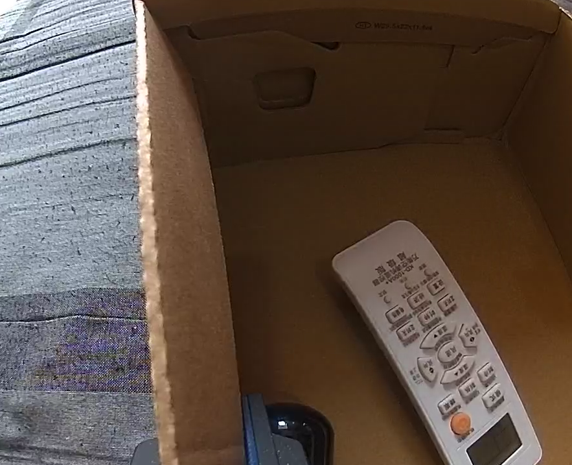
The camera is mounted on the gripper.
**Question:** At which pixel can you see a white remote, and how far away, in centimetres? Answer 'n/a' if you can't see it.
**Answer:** (436, 362), 15 cm

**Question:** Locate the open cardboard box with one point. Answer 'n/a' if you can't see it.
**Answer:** (183, 310)

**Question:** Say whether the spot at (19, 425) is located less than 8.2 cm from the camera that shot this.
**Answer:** No.

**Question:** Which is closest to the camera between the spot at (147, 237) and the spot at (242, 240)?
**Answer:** The spot at (147, 237) is the nearer one.

